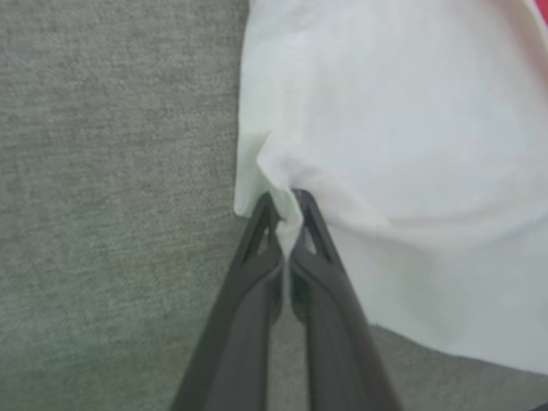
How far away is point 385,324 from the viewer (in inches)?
4.62

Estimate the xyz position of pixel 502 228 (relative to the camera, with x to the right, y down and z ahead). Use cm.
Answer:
(6.6, 0.7, 11.6)

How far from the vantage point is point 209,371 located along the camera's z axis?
0.063 m

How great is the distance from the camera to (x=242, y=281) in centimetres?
7.7

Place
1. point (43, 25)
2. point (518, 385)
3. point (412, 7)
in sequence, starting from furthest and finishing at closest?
point (518, 385) > point (412, 7) > point (43, 25)

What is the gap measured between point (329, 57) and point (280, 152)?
0.027 metres

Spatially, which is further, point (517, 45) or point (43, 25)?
point (517, 45)

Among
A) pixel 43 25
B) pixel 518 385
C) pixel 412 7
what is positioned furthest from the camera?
pixel 518 385

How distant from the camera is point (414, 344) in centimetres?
12.7

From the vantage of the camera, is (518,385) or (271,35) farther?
(518,385)

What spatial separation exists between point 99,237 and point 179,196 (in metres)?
0.020

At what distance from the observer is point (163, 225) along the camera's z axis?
0.096 m

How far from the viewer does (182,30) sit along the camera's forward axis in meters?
0.090

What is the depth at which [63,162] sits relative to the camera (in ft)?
0.287

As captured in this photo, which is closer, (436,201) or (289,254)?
(289,254)

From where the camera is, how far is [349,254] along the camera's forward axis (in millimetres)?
108

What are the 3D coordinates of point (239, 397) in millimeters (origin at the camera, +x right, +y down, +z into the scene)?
(-5, 29, 62)

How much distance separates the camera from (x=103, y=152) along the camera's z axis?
89mm

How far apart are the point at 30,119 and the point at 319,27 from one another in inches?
2.74

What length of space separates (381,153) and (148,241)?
6.3 cm

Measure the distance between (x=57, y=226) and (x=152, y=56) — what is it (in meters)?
0.044

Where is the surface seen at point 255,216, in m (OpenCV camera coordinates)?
(-0.004, 0.002, 0.091)

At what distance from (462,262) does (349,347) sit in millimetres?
66
